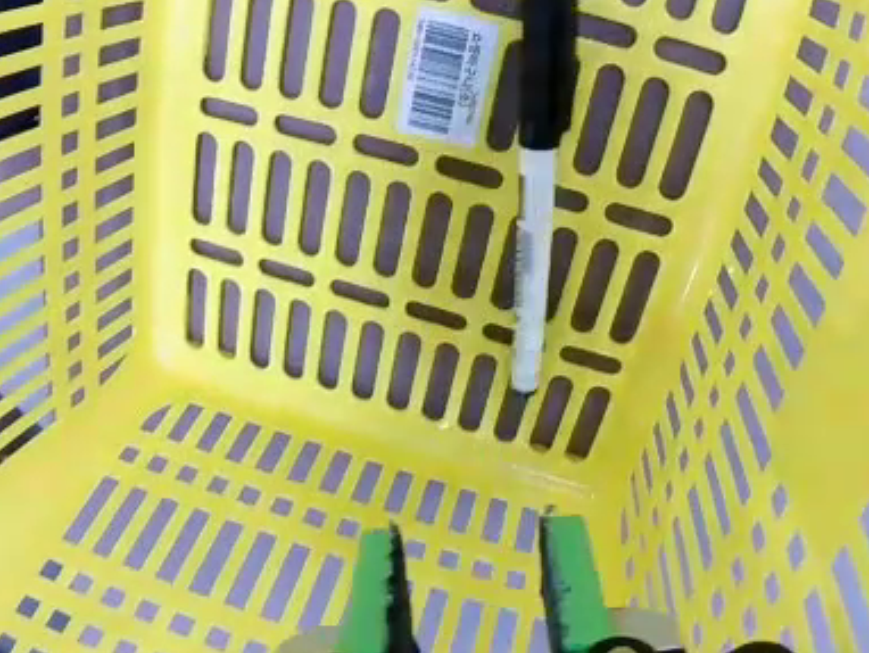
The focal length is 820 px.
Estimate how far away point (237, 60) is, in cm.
25.4
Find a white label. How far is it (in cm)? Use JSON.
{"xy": [453, 48], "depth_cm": 23.6}
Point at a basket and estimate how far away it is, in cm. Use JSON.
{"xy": [110, 283], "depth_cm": 27.1}
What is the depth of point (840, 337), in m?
0.156
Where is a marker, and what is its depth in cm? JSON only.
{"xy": [549, 3], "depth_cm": 21.1}
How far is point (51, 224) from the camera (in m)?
0.231
